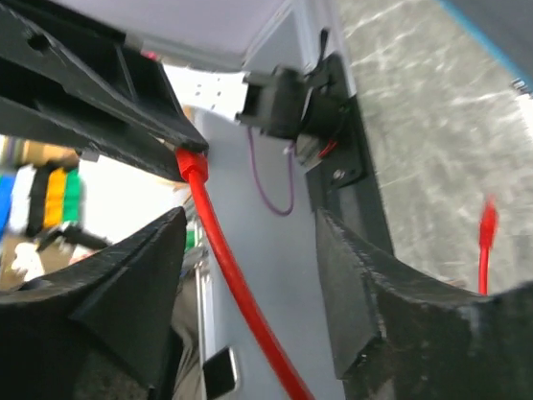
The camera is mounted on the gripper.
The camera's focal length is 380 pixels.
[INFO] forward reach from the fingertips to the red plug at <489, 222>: 4.2 inches.
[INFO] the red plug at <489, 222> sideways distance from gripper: Right by 8.5 inches.
